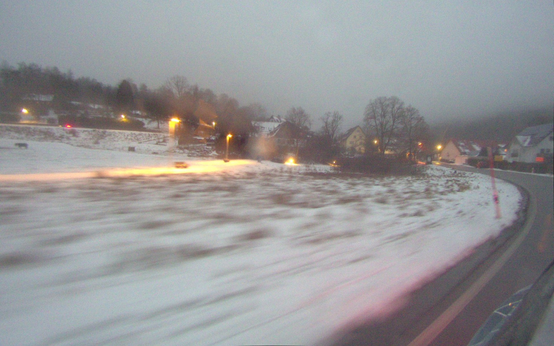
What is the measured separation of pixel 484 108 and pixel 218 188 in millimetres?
10367

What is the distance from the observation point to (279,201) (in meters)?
9.16

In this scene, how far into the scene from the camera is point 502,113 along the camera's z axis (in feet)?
29.5

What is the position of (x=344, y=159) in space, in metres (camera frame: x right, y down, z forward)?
(16.96, -2.21, 67.97)

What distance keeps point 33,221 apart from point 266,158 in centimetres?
6887

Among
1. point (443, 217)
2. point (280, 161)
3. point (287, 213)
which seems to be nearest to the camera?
point (287, 213)

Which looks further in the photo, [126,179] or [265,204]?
[126,179]

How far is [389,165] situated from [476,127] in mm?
47533

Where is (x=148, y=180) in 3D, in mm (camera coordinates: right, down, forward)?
(-7028, 578, 16068)

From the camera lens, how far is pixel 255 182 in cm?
1781

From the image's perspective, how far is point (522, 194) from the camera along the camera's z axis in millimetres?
16636

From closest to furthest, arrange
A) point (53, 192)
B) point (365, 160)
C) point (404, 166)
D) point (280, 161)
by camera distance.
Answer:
point (53, 192) → point (404, 166) → point (365, 160) → point (280, 161)

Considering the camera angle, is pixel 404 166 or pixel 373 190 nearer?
pixel 373 190

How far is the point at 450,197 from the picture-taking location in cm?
1287

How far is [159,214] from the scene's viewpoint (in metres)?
7.13

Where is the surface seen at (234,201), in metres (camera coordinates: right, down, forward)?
(-1.23, 0.99, 9.07)

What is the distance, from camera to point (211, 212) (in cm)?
700

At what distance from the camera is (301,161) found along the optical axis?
257ft

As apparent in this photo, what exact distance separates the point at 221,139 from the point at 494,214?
213ft

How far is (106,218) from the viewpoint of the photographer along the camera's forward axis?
636 cm

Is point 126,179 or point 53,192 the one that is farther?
point 126,179

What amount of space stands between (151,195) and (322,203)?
19.7 ft

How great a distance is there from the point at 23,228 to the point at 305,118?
231 ft
